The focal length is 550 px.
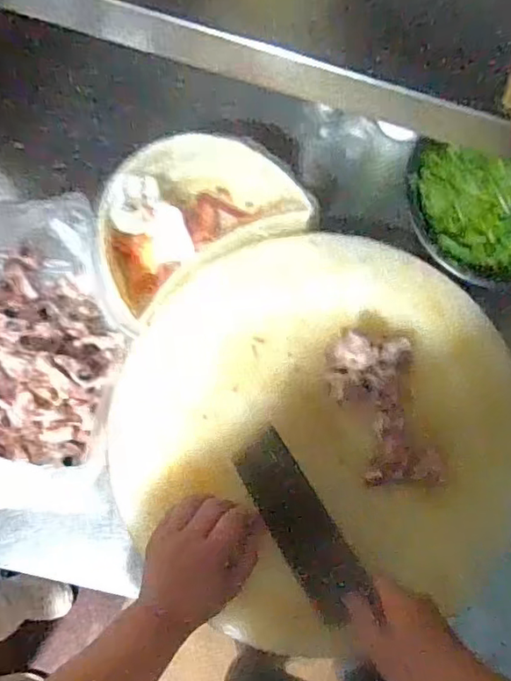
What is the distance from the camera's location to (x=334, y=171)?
2.607 ft

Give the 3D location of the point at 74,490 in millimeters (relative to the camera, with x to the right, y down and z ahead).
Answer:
(-209, 181, 638)

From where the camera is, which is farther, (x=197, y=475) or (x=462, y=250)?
(x=462, y=250)

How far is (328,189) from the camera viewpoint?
0.804 meters

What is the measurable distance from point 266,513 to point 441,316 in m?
0.304

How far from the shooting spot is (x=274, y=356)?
63.0cm

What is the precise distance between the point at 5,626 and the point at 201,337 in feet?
3.102

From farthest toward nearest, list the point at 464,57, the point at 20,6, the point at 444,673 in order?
the point at 20,6, the point at 464,57, the point at 444,673

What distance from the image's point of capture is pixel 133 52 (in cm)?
74.3

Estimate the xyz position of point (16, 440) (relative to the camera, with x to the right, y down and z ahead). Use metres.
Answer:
(-0.265, 0.120, 0.633)

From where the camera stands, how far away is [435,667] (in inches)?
17.23

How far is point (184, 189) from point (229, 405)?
0.283 metres

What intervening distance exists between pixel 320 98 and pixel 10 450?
0.551 meters

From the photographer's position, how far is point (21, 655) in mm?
1165

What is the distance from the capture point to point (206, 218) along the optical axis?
28.74 inches

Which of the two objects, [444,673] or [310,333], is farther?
[310,333]

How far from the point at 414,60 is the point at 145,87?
0.327 metres

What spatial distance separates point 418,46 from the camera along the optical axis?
0.587 metres

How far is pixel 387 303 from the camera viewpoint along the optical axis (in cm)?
64.5

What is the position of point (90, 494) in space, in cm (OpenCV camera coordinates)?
(-19.2, 18.7, 64.3)

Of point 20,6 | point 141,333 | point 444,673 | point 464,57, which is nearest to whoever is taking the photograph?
point 444,673

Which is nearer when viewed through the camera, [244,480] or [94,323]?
[244,480]

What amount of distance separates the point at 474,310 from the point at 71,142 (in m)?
0.524
